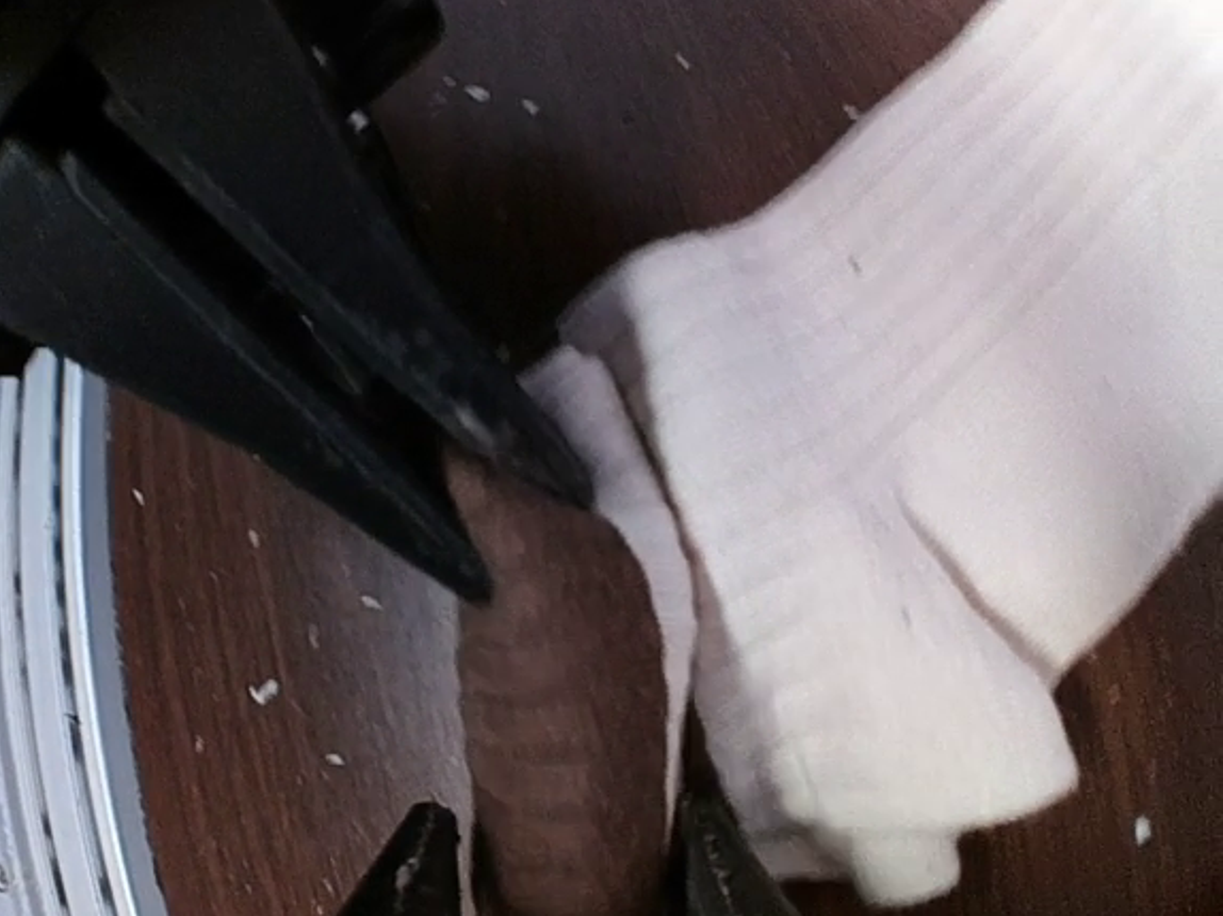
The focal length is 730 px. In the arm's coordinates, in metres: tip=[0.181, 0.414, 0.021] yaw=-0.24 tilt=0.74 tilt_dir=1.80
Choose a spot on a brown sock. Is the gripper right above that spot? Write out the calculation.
Brown sock: at (563, 665)
Where the gripper would land: (561, 835)
Gap right in the image ≈ 0.009 m
Gap up in the image ≈ 0.027 m
Image right, in the arm's axes = (cos(yaw), sin(yaw)) = (cos(-0.24), sin(-0.24)) = (0.971, -0.238)
Image up, in the arm's axes = (-sin(yaw), cos(yaw)) = (0.238, 0.971)
Move = gap right × image right + gap up × image up = 0.009 × (0.971, -0.238) + 0.027 × (0.238, 0.971) = (0.015, 0.024) m
Goal = tip + move = (0.181, 0.414) + (0.015, 0.024) = (0.196, 0.438) m
Distance to move = √(0.015² + 0.024²) = 0.028 m
Lined up (within 0.02 m)? 0.028 ≥ 0.02, so no
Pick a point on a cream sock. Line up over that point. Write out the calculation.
Cream sock: at (921, 388)
Where the gripper would land: (561, 835)
Gap right in the image ≈ 0.054 m
Gap up in the image ≈ 0.061 m
Image right, in the arm's axes = (cos(yaw), sin(yaw)) = (cos(-0.24), sin(-0.24)) = (0.971, -0.238)
Image up, in the arm's axes = (-sin(yaw), cos(yaw)) = (0.238, 0.971)
Move = gap right × image right + gap up × image up = 0.054 × (0.971, -0.238) + 0.061 × (0.238, 0.971) = (0.067, 0.046) m
Goal = tip + move = (0.181, 0.414) + (0.067, 0.046) = (0.248, 0.460) m
Distance to move = √(0.067² + 0.046²) = 0.081 m
Lined up before moving (within 0.02 m)? 0.081 ≥ 0.02, so no
